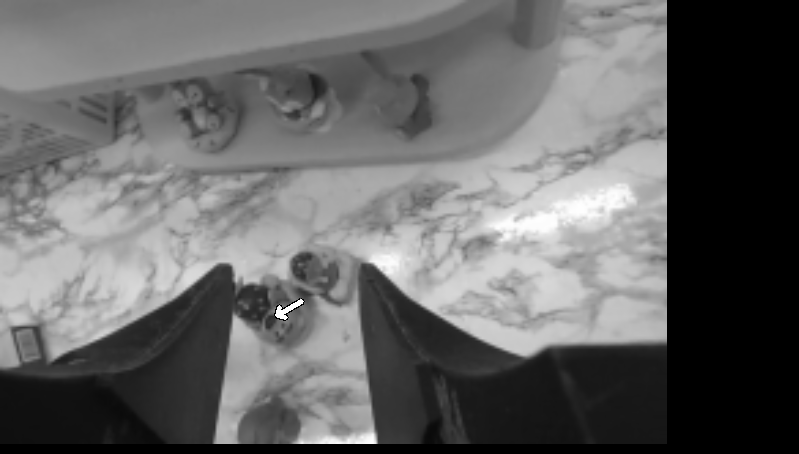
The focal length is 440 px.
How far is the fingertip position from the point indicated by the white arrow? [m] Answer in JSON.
{"result_m": 0.211}

